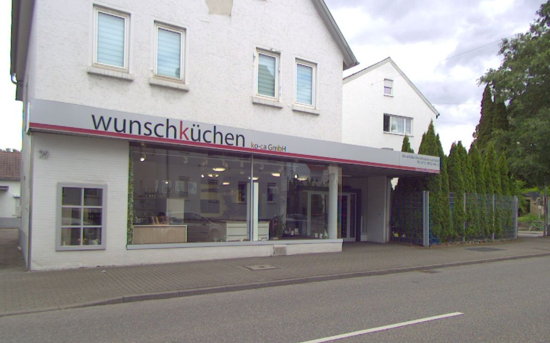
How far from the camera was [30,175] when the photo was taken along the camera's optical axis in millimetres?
8846

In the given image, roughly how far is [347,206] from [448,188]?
14.3ft

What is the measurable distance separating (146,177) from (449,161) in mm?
12457

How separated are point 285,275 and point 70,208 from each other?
5.63m

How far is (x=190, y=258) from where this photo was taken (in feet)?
34.8

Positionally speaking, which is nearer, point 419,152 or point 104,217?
point 104,217

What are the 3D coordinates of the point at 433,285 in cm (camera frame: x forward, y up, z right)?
(833, -224, 325)

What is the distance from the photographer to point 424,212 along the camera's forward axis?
16.4 metres

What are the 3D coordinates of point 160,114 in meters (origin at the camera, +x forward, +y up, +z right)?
(10.66, 1.41, -2.95)

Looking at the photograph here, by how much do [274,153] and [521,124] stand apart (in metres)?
17.9

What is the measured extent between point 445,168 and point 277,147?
367 inches

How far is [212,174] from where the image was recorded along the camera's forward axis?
22.2 meters

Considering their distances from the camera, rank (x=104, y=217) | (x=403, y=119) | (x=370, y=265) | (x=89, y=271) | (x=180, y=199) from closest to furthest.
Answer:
(x=89, y=271)
(x=104, y=217)
(x=370, y=265)
(x=180, y=199)
(x=403, y=119)

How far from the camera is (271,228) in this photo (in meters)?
16.1

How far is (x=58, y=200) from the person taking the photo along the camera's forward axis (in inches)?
377

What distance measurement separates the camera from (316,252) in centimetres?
1245

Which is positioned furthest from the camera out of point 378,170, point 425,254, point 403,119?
point 403,119

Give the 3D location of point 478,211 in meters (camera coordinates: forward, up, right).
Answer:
(18.56, -1.73, 9.10)

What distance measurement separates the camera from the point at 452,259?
12276mm

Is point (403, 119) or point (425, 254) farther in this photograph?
point (403, 119)

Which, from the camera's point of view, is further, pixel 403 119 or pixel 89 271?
pixel 403 119

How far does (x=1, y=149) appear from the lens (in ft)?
116

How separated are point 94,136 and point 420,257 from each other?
9702 mm
